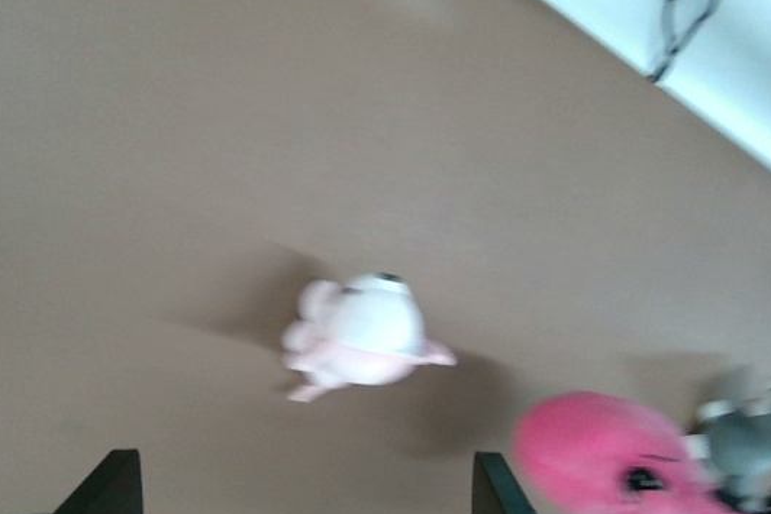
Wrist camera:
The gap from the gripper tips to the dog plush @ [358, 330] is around 36 centimetres.
